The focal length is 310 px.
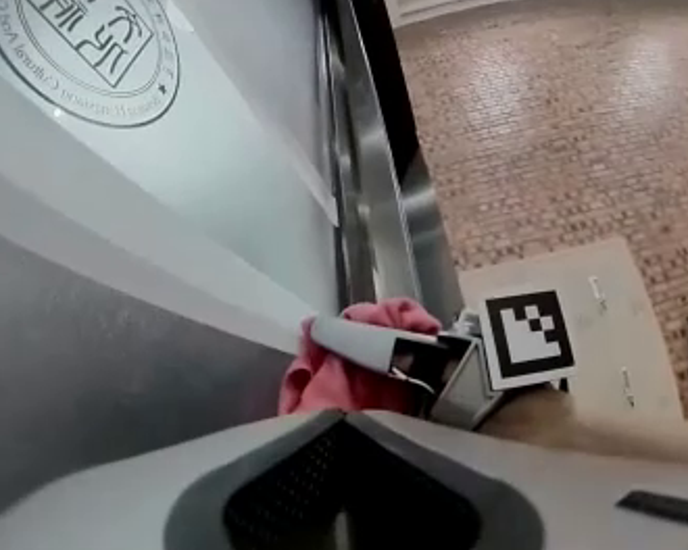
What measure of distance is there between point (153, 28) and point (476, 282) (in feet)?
5.21

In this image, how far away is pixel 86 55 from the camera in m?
0.10

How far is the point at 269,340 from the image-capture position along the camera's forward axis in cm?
21.9

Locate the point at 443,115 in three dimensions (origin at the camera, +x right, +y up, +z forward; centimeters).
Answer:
(89.5, 140.7, 254.7)

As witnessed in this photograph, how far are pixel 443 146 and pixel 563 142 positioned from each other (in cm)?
96.3

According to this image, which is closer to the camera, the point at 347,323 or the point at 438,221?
the point at 347,323

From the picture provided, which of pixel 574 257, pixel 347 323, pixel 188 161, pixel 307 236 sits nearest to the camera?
pixel 188 161

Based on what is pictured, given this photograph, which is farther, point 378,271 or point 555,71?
point 555,71

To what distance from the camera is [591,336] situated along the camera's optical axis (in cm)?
125.7

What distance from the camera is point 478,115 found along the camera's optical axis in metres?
2.42

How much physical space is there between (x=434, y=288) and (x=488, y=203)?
3.725 ft

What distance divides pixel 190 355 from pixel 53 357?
0.227 feet

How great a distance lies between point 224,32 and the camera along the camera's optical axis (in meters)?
0.22

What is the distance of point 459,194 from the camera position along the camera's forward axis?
2.20 m

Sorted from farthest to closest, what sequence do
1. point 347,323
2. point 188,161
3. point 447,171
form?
point 447,171
point 347,323
point 188,161

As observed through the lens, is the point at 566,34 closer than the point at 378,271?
No

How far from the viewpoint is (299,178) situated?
1.119ft

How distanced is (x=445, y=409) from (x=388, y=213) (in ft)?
0.86

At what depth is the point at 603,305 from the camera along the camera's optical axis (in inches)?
50.47

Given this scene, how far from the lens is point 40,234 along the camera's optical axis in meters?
0.08

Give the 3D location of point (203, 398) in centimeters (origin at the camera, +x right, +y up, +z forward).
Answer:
(-7.2, -6.5, 14.7)

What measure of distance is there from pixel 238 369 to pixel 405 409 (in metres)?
0.13

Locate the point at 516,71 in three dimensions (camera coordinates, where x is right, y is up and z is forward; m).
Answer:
(1.661, 1.900, 2.464)
